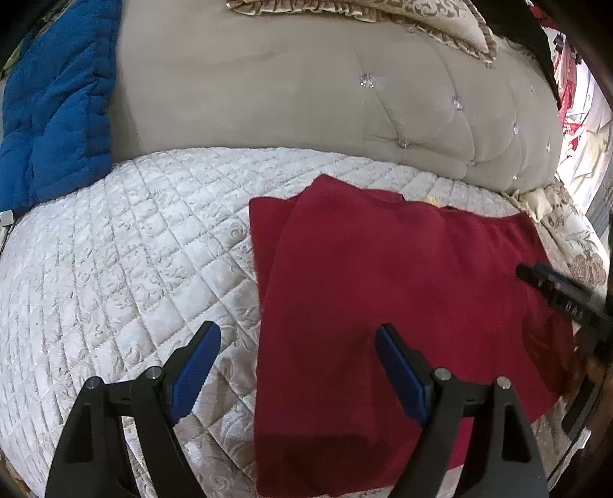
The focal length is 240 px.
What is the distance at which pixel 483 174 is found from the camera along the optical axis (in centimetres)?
34.2

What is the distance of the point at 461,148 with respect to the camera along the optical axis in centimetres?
30.7

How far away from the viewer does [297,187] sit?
0.264 metres

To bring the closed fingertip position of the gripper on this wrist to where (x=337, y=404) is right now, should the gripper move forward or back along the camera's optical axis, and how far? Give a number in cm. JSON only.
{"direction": "back", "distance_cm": 2.8}

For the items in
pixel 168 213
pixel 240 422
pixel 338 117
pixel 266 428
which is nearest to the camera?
pixel 266 428

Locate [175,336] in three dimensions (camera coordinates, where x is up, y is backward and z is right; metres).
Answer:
(-0.056, -0.151, -0.089)

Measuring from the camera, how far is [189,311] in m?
0.164

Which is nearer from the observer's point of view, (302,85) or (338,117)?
(302,85)

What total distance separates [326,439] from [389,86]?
41.0 centimetres

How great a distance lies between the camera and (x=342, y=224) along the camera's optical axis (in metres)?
0.160

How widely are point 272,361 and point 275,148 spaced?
0.335 meters

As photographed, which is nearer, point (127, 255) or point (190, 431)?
point (190, 431)

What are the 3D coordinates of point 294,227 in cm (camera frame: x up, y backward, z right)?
(2.4, -16.3, -0.2)

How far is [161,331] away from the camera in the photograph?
5.95 inches

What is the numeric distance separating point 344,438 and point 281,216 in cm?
16.2

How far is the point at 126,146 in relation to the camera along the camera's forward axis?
0.345 metres

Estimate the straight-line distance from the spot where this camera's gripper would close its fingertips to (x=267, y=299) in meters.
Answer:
0.022

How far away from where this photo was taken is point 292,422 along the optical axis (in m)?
0.097

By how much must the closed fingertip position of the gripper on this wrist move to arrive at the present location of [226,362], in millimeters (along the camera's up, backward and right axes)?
(-34, -13, -47)

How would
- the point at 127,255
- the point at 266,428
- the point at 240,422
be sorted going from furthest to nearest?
1. the point at 127,255
2. the point at 240,422
3. the point at 266,428

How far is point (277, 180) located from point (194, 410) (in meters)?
0.251

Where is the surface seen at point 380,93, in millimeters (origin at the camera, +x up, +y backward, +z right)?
(252, -270, 125)

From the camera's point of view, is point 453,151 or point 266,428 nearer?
point 266,428

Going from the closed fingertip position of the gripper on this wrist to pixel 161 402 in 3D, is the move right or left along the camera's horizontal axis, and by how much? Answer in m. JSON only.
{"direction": "left", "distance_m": 0.045}

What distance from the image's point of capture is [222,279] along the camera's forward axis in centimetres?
18.5

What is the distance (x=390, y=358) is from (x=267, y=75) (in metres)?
0.379

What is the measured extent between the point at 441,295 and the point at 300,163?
0.815 ft
